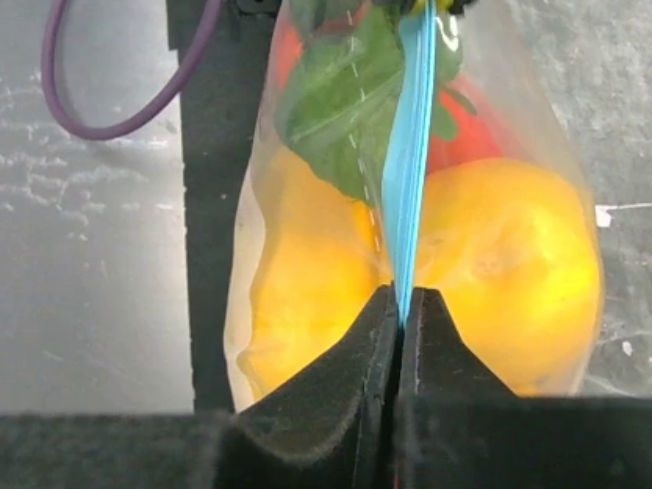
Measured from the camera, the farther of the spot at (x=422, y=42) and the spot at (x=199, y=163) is the spot at (x=199, y=163).
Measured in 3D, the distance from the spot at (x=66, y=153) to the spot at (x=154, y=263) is 9 centimeters.
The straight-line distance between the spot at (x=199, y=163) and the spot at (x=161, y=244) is 5 centimeters.
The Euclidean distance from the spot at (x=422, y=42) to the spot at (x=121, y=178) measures 33 centimeters.
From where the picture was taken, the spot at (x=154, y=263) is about 42 centimeters away.
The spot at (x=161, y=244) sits 42 centimeters from the camera.
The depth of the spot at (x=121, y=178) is 43 centimeters.
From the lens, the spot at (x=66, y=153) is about 44 centimeters away.
